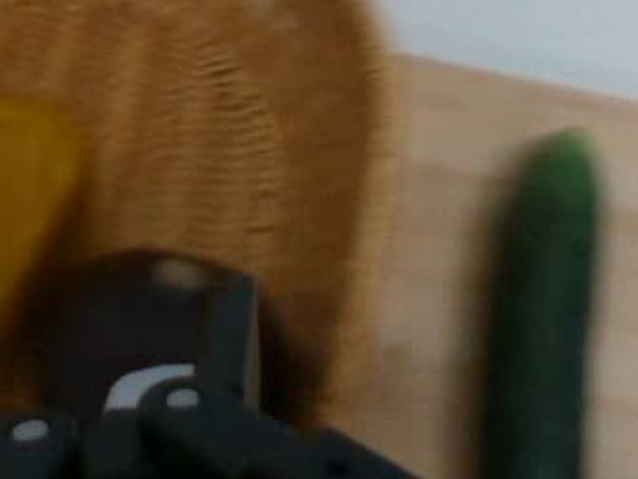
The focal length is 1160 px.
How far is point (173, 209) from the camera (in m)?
0.42
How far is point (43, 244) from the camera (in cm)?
37.6
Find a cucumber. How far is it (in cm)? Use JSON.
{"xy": [543, 255], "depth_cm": 39.9}
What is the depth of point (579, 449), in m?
0.38
